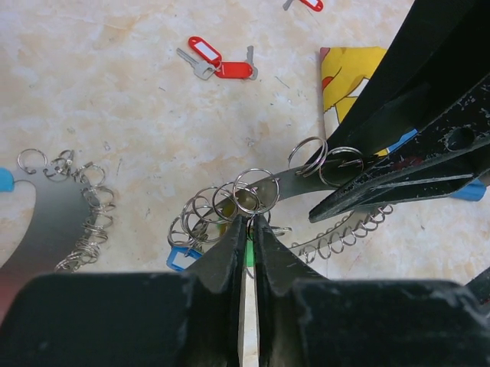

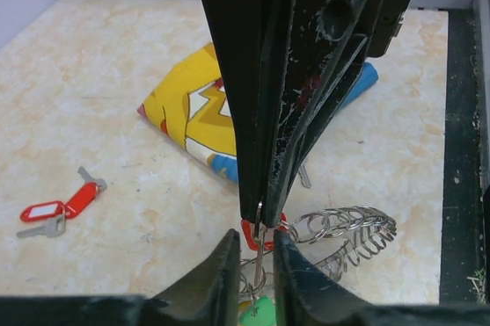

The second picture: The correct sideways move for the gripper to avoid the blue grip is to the left.
